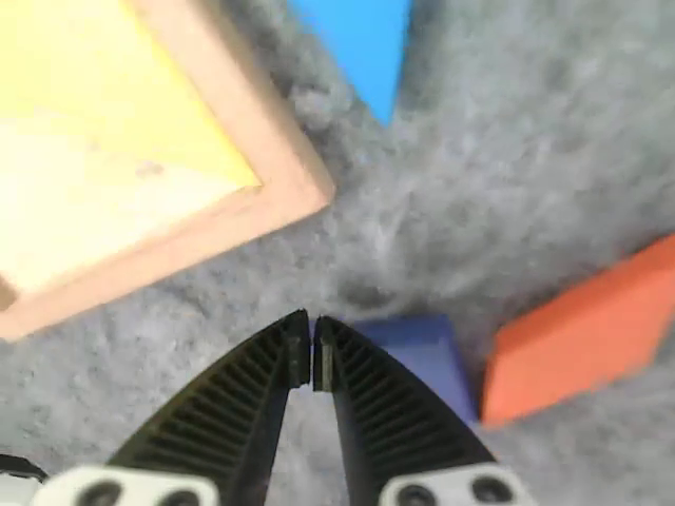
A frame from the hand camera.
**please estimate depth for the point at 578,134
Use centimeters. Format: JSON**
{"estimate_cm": 9.3}

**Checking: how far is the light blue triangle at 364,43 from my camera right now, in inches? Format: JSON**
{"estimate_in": 3.1}

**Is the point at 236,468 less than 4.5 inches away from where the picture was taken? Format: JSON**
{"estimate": true}

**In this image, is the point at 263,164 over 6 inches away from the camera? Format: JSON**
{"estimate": false}

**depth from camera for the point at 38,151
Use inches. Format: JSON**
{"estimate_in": 4.4}

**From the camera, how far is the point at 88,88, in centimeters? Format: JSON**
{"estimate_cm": 9.4}

